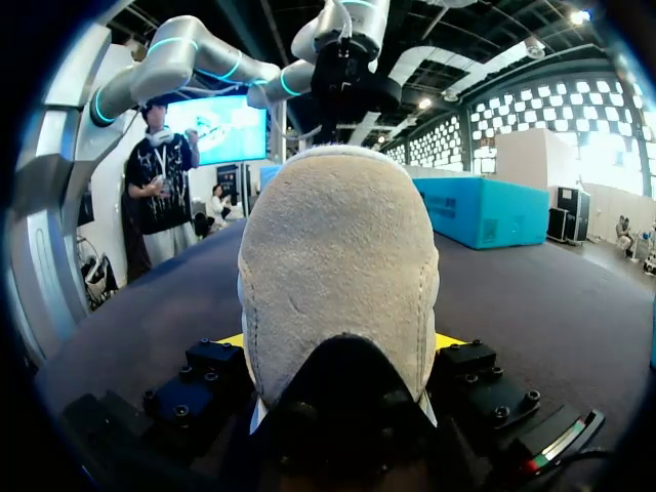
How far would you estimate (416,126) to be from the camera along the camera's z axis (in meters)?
6.41

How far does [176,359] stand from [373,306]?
0.538 feet

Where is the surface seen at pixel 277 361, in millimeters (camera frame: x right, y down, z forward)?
(-22, 37, 65)

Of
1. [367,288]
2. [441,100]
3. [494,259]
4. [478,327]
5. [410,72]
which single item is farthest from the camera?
[441,100]

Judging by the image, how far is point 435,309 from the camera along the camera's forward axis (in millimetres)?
192

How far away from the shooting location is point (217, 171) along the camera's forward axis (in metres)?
3.98

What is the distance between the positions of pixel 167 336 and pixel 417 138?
323.30 inches

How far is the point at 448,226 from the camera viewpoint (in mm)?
457

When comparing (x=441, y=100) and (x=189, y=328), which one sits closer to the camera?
(x=189, y=328)

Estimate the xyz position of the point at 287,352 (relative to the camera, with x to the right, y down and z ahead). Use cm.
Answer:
(-1.8, 3.3, 6.4)

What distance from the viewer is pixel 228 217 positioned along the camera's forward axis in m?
3.56

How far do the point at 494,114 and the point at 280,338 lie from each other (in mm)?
7030

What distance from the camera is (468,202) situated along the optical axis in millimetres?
373

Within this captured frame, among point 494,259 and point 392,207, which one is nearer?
point 392,207

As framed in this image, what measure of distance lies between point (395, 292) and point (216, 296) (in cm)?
22.9

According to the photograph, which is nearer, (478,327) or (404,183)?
(404,183)

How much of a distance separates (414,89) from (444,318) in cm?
728.9

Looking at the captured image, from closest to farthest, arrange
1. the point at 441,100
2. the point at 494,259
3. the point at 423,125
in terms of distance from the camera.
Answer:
the point at 494,259 → the point at 441,100 → the point at 423,125

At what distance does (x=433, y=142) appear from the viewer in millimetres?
6271

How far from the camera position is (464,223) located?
1.294 feet

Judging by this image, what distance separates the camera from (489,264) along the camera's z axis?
0.29m

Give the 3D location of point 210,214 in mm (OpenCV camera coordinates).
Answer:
(-2532, -718, 3556)

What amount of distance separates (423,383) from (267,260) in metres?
0.07
